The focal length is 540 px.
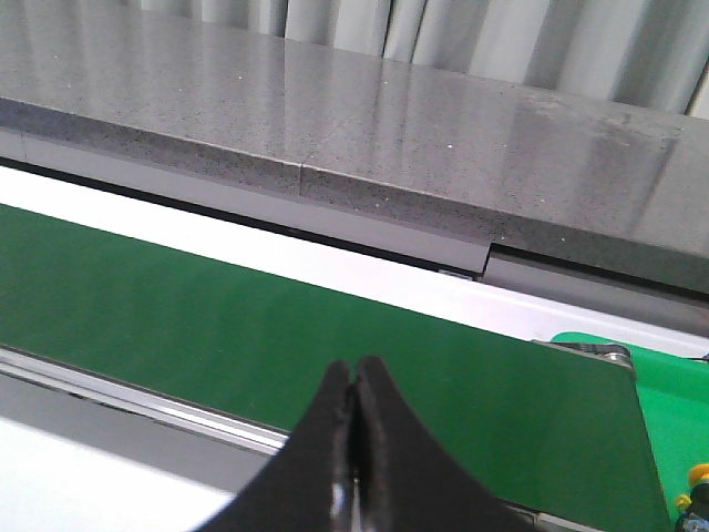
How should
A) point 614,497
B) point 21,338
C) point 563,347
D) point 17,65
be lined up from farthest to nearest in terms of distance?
point 17,65 > point 563,347 > point 21,338 > point 614,497

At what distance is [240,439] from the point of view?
1.087 ft

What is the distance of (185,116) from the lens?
667 millimetres

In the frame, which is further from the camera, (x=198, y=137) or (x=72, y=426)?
(x=198, y=137)

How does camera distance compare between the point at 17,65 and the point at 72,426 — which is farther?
the point at 17,65

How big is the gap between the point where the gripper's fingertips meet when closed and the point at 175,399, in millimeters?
251

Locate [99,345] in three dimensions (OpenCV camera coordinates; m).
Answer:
(-0.166, 0.061, 0.362)

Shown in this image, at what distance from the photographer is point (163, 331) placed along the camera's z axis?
1.254ft

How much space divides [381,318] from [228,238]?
10.53 inches

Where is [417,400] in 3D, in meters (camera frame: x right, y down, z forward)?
(0.043, 0.097, 0.359)

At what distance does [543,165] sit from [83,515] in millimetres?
603

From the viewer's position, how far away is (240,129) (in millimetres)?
656

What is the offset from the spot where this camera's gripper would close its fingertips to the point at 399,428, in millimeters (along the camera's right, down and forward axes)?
(4, -5, -32)

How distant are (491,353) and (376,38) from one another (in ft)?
2.775

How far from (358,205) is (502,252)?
16.8 cm

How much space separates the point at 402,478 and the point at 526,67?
1.088 meters

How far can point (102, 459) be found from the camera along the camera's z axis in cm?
37.1

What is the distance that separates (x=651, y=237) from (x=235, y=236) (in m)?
0.444

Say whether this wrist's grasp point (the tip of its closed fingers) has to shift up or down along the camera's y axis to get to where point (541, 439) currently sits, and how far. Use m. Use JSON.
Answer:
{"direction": "down", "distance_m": 0.085}

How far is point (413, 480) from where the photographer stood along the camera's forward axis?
70mm

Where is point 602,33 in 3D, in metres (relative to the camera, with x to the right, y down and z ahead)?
(0.457, -0.399, 1.002)

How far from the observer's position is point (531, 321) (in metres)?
0.567

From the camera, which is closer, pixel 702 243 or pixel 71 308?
pixel 71 308

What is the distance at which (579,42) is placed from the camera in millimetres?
1036

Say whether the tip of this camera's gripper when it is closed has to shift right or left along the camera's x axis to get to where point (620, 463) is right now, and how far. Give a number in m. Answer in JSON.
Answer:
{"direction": "right", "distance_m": 0.162}

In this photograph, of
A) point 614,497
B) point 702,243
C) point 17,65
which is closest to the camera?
point 614,497

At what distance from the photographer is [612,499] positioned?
314mm
